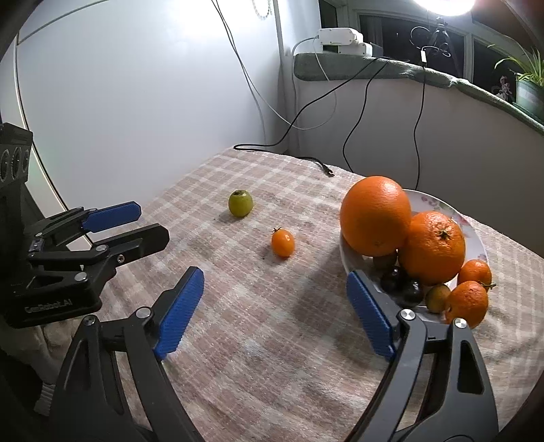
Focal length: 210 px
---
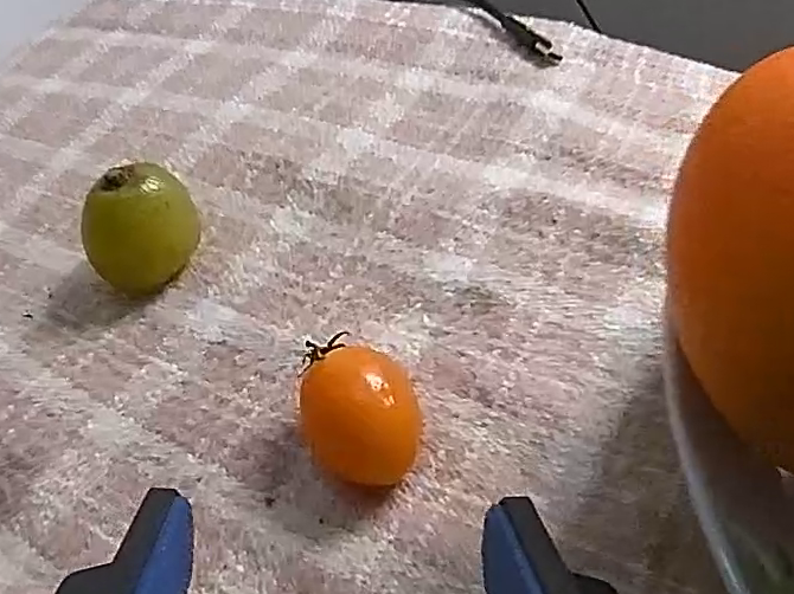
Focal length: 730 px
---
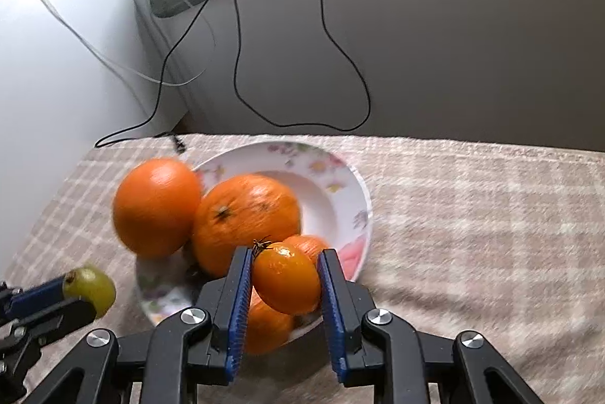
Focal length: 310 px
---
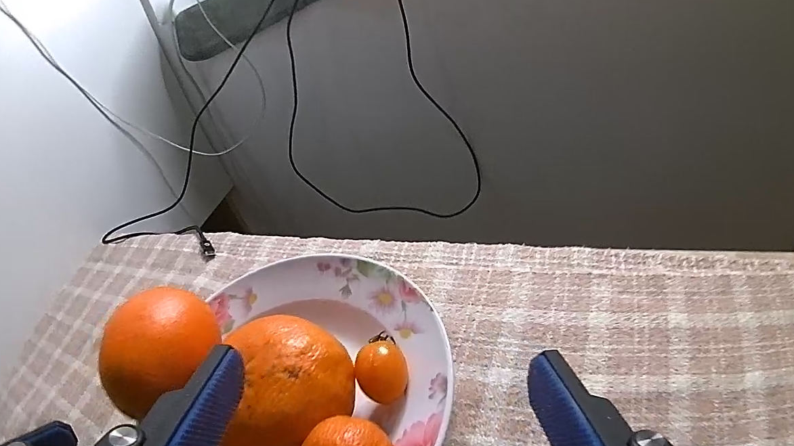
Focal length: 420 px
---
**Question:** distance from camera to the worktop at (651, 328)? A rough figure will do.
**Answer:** 19 cm.

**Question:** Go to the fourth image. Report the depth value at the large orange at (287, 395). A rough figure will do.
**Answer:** Around 16 cm.

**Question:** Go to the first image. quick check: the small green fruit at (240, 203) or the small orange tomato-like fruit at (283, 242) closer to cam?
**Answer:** The small orange tomato-like fruit is the nearer one.

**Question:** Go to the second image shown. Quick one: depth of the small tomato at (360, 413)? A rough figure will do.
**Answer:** Maybe 14 cm.

